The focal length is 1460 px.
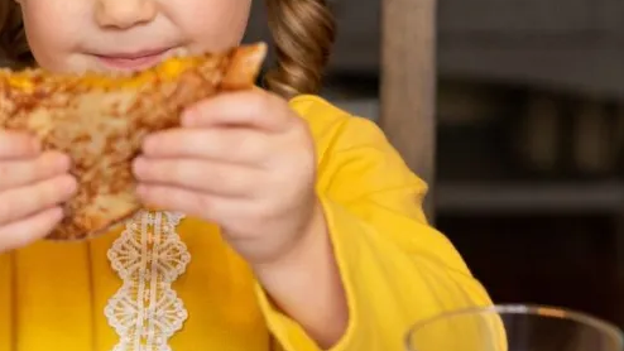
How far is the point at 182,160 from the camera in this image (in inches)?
29.7

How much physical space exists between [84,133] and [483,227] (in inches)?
109

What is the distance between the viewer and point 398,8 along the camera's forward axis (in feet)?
3.75

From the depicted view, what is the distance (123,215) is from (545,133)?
9.58 ft

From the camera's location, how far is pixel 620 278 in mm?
3088

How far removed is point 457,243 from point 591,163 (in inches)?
21.4

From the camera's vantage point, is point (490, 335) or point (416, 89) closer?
point (490, 335)

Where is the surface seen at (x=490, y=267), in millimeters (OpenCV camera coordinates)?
(379, 195, 3118)

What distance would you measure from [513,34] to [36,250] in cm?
205

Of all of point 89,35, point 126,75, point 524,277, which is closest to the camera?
point 126,75

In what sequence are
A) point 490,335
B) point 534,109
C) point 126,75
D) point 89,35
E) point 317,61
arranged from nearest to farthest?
point 490,335 < point 126,75 < point 89,35 < point 317,61 < point 534,109

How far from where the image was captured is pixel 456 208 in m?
3.43

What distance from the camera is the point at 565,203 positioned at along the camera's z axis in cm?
323

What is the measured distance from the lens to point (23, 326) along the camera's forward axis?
1.12 m

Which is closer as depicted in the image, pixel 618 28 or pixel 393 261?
pixel 393 261

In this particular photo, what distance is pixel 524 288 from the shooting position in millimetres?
2945

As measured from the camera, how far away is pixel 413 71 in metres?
1.15

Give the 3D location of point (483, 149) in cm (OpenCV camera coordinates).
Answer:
(41, -6, 353)

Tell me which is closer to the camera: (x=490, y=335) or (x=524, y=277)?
(x=490, y=335)

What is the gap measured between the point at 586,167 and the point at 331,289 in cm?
287

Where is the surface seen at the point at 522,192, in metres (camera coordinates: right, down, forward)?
(0.46, 0.04, 3.24)

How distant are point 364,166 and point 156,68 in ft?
1.00

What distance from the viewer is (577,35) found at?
3076mm
